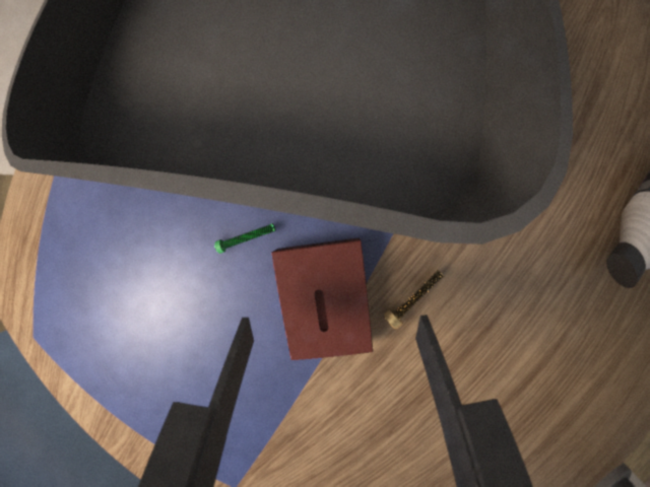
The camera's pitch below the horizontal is 83 degrees.
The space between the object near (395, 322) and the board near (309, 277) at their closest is 0.8 centimetres.
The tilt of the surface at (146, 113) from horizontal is 0 degrees.
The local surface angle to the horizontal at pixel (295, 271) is 0 degrees.
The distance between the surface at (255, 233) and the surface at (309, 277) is 3.8 centimetres.
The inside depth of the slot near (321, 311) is 0.4 centimetres.
